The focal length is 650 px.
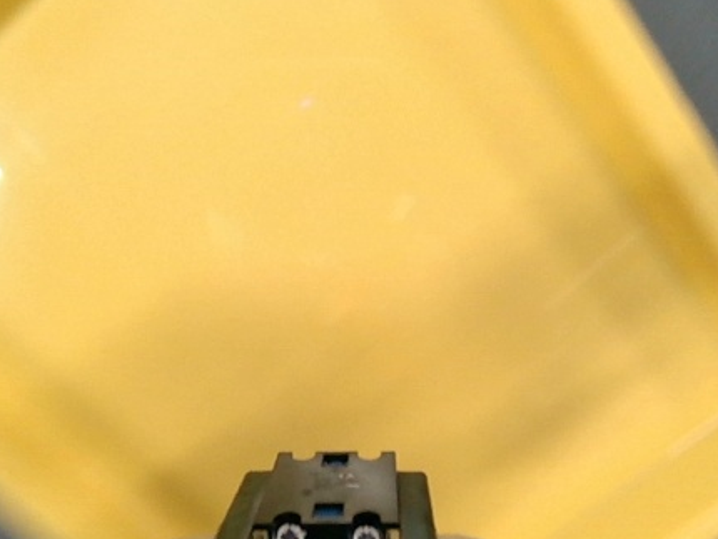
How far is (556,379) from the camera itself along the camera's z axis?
0.843 feet

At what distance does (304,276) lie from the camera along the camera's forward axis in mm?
239

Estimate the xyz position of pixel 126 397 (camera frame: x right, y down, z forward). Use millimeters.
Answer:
(-90, 50, 248)

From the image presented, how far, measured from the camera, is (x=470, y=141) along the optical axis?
0.23 m

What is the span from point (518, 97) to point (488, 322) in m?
0.08

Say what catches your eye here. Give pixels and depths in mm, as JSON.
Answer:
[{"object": "tray floor", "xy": [326, 222], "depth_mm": 234}]

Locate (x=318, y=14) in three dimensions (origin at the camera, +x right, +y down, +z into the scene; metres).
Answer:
(-0.014, -0.085, 0.217)

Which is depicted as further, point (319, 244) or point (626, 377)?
point (626, 377)

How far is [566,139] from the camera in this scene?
9.16 inches

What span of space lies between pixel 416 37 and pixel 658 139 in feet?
0.30

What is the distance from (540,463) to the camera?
0.875 feet

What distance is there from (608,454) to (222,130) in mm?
202

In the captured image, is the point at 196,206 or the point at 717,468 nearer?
the point at 196,206

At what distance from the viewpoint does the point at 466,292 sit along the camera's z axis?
244mm

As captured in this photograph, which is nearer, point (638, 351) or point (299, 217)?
point (299, 217)

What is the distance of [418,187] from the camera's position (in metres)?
0.23

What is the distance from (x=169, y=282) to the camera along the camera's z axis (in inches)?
9.31

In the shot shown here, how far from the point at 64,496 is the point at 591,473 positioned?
210mm
